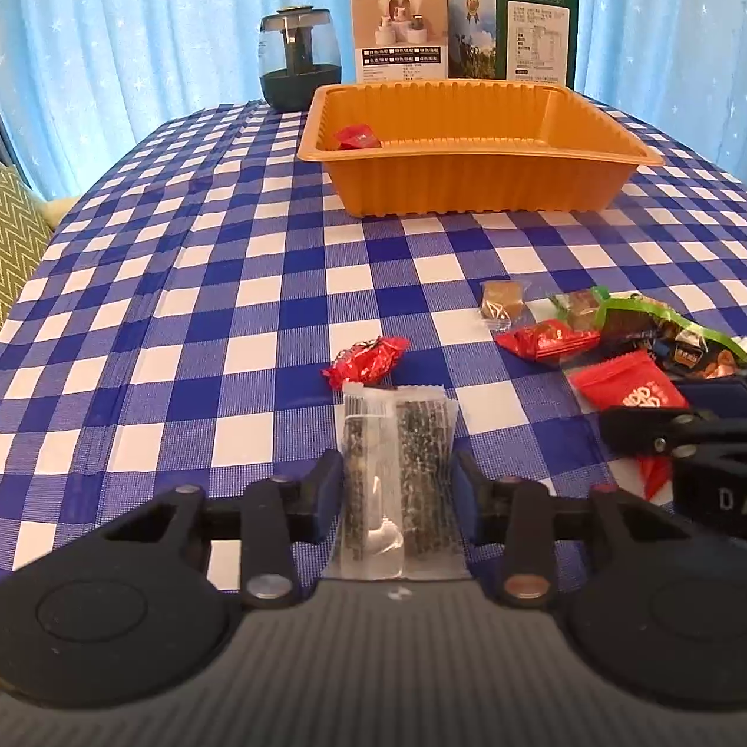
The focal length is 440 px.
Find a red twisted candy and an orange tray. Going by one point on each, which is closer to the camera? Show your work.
Red twisted candy: pixel (366, 358), depth ≈ 19.6 cm
Orange tray: pixel (470, 176), depth ≈ 29.1 cm
Depths: 19.6 < 29.1
Closer: red twisted candy
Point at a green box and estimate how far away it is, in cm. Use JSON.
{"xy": [535, 27], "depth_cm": 43.7}
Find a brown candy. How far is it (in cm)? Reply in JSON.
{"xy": [502, 299], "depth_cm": 23.2}
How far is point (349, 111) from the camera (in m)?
0.406
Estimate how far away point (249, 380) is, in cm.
21.2
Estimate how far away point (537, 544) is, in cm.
7.1
